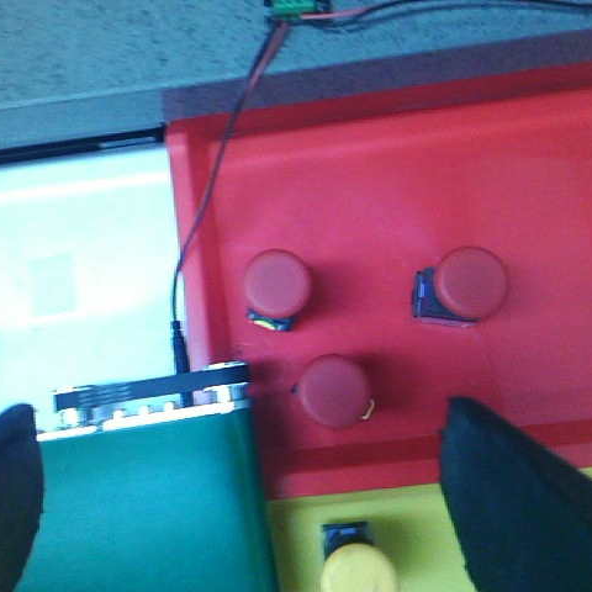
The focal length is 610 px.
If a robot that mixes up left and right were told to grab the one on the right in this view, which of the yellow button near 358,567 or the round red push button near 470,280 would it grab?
the yellow button

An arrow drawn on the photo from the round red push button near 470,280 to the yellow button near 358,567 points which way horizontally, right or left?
left

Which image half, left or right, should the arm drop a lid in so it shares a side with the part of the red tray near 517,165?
right

